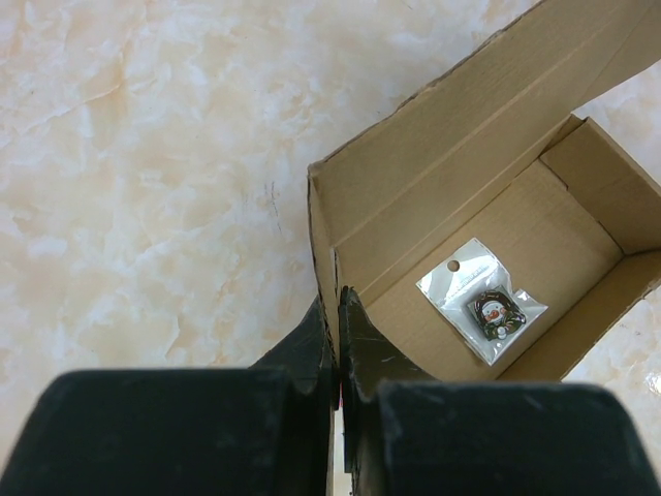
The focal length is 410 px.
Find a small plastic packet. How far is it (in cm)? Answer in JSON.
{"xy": [469, 286], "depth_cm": 25.9}
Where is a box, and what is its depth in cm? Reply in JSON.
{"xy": [552, 211], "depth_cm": 27.0}
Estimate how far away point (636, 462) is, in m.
0.030
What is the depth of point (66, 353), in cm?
25.3
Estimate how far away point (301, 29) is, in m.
0.291
